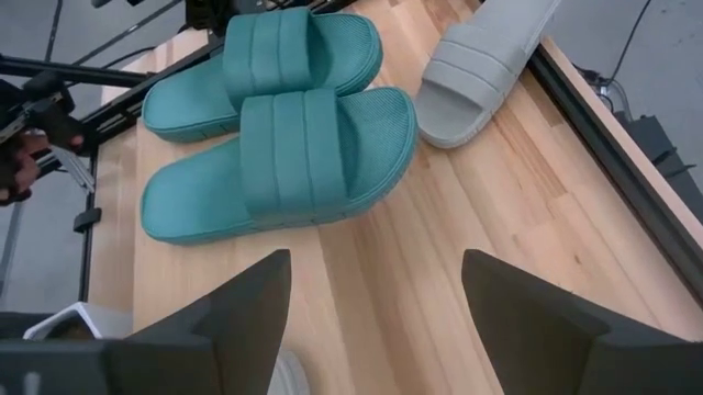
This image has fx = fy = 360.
Give the straight-line distance between the teal slide near (293, 51) and the tool tip. Use centimeters.
=> 23.7 cm
To aim at the grey slide near (487, 45), where should the TCP go, across and up or down, in centimeters?
=> Right by 14.5 cm / up by 7.8 cm
How far away does the grey slide near (487, 45) sit from the point where this was shot, in centimeters?
=> 39.9 cm
